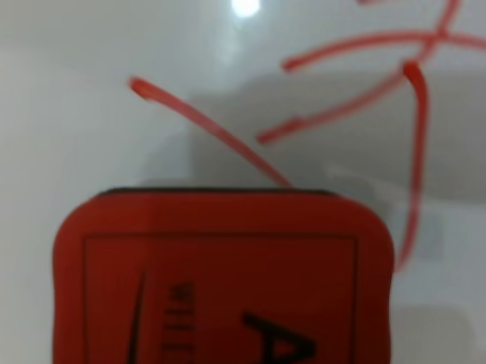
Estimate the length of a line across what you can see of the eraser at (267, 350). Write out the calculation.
Actual size ≈ 6.1 cm
Endpoints: (53, 350), (389, 350)
Size in the image = 389 − 53 = 336 px
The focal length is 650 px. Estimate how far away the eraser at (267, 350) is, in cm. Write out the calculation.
Depth = focal length × actual size ÷ size in the image = 650 × 6.1 ÷ 336 = 11.8 cm
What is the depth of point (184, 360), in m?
0.12
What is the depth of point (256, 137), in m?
0.17
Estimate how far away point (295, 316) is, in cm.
11.7
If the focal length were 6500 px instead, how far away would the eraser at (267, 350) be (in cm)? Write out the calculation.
Depth = focal length × actual size ÷ size in the image = 6500 × 6.1 ÷ 336 = 118.0 cm
